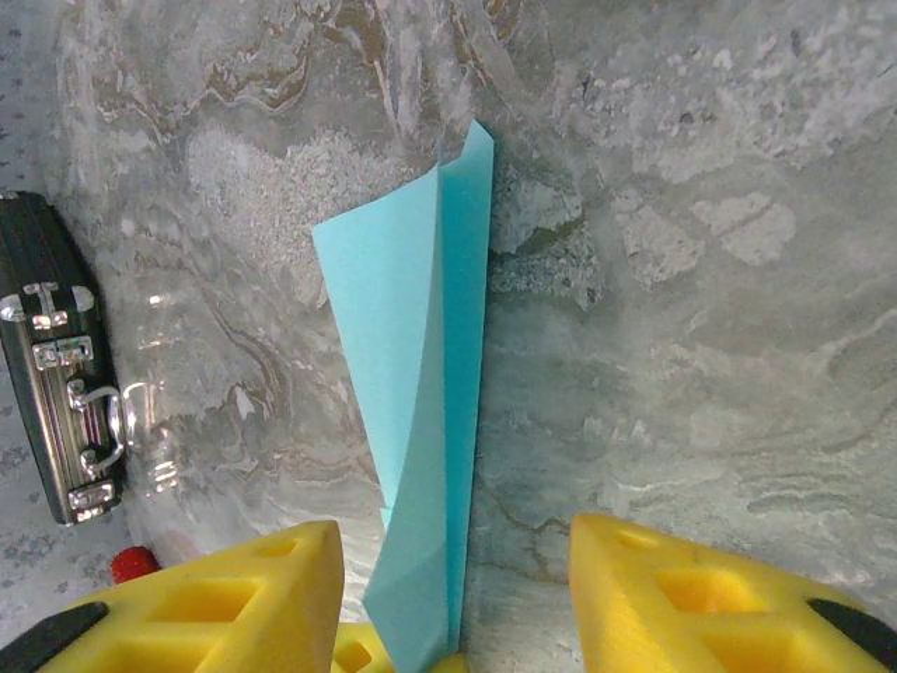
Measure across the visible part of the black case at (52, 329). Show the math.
True span ≈ 34.3 cm
Edge pixels: (25, 192), (91, 518)
Apparent span = √((91 − 25)² + (518 − 192)²) = 333 px
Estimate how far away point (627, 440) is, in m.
0.121
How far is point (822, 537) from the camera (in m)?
0.096
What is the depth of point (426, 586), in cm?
15.6
